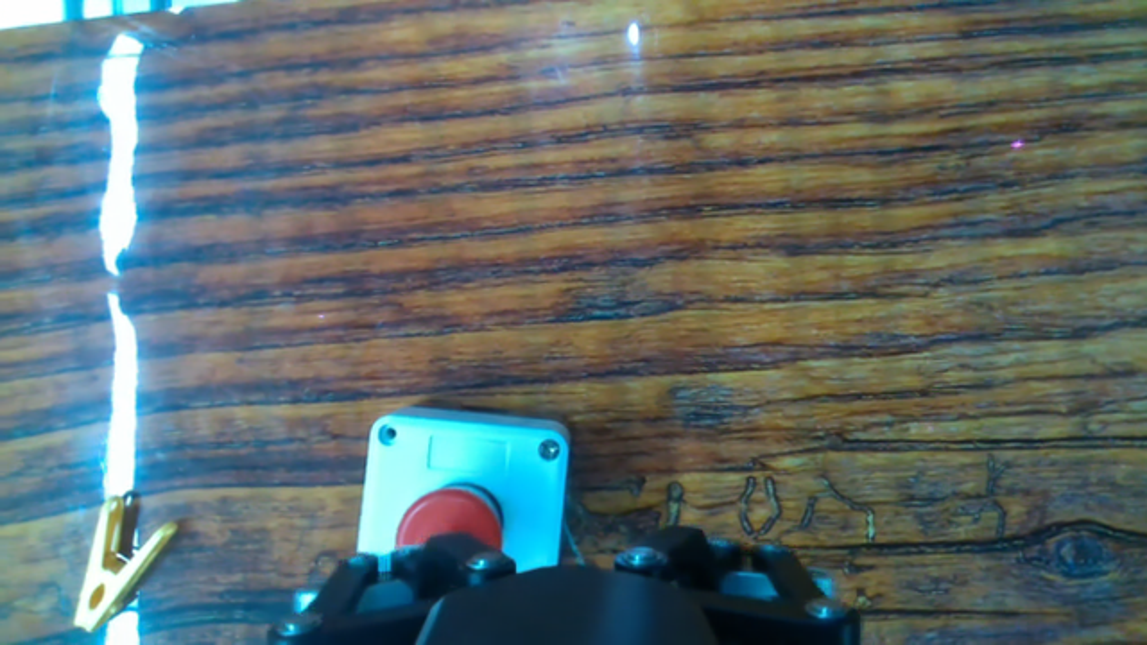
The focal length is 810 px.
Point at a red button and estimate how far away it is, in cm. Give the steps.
Location: (452, 509)
Edges: (404, 517), (499, 519)
Apparent span = sqrt((499 - 404)^2 + (519 - 517)^2) = 95 px
True span ≈ 3.0 cm
Distance from the camera = focal length * true span / apparent span = 810 * 3.0 / 95 = 25.6 cm
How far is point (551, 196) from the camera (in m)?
0.358
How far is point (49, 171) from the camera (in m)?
0.361
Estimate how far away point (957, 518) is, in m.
0.351
